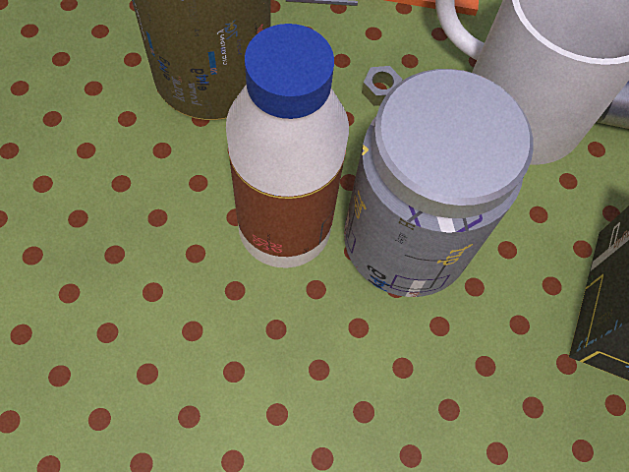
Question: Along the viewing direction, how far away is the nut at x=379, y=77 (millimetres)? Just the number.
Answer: 378

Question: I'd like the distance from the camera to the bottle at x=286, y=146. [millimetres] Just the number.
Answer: 239

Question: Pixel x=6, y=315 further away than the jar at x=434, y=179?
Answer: yes

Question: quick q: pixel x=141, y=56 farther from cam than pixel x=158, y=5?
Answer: yes

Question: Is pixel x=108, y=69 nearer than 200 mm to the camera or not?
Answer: no

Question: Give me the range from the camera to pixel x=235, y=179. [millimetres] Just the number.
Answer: 276

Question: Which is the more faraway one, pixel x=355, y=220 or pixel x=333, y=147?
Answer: pixel x=355, y=220

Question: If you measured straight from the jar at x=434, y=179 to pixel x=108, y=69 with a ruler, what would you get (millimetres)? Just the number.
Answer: 223

